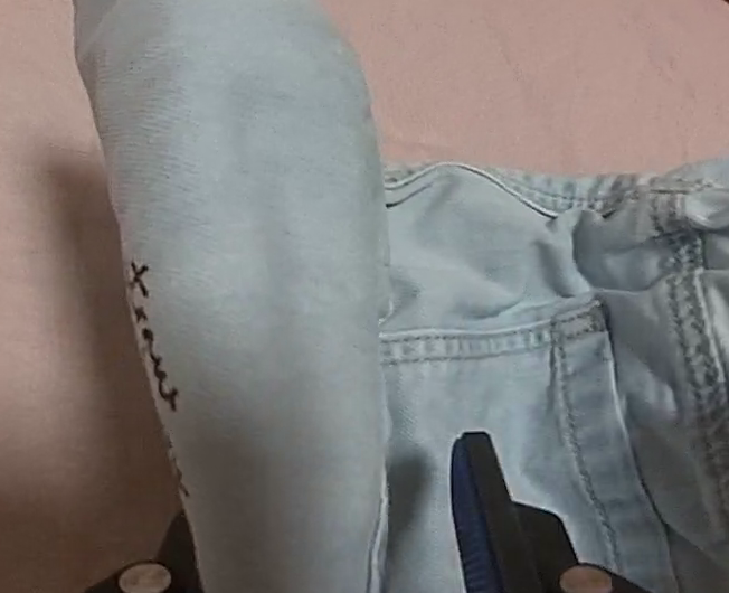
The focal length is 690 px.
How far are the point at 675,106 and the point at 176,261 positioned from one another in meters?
0.39

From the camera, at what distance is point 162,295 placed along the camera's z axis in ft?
0.27

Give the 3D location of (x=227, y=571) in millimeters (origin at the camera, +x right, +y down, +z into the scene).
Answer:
(-17, 35, 81)

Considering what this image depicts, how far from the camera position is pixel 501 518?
0.09 metres

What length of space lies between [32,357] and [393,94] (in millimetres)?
173

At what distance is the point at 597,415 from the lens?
0.16 meters

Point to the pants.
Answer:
(245, 243)

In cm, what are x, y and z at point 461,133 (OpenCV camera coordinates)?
(3.9, -6.6, 27.3)

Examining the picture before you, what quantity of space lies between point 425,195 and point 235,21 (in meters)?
0.08

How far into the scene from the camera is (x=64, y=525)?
0.14 meters

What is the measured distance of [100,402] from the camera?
0.16 m

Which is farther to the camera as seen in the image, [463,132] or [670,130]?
[670,130]

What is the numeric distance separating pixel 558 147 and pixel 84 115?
205 mm

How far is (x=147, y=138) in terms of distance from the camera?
0.286ft

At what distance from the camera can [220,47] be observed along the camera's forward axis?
9.4 cm

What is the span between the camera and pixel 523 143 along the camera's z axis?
0.950 ft

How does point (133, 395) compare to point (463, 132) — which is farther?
point (463, 132)

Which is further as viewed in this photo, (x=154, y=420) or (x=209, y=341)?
(x=154, y=420)
